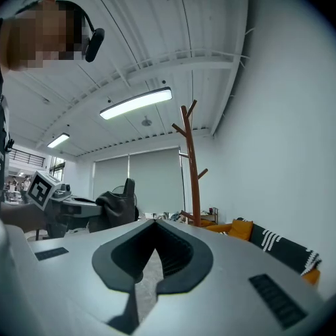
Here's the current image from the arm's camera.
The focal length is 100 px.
Along the camera's viewing axis, the rack seen at <193, 171> is 1.4 feet out.
The depth of point <205, 91> is 5.0 feet.
Of point <179, 78> and point <153, 121>, the lower depth value goes to point <179, 78>.
